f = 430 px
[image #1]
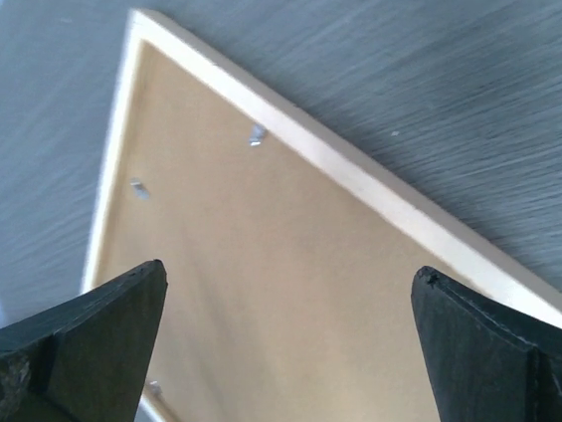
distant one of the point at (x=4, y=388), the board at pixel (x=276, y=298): board at pixel (x=276, y=298)
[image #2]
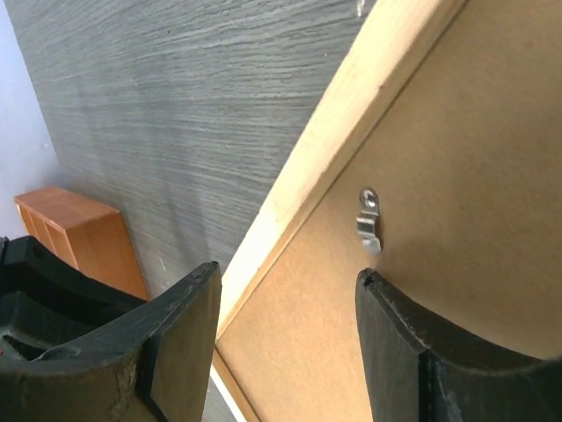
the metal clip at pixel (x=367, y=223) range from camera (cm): 14.6
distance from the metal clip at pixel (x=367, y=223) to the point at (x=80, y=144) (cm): 35.5
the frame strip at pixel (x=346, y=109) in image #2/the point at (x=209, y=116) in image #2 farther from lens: point at (x=209, y=116) in image #2
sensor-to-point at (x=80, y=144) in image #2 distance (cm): 41.6
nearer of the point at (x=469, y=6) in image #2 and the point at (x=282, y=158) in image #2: point at (x=469, y=6) in image #2
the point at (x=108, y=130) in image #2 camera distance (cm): 34.4
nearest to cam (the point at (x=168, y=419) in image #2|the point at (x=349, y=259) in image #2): point at (x=168, y=419) in image #2
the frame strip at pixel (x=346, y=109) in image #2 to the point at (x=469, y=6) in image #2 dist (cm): 4.0
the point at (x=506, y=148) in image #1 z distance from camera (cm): 19.6
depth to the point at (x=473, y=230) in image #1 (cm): 21.3
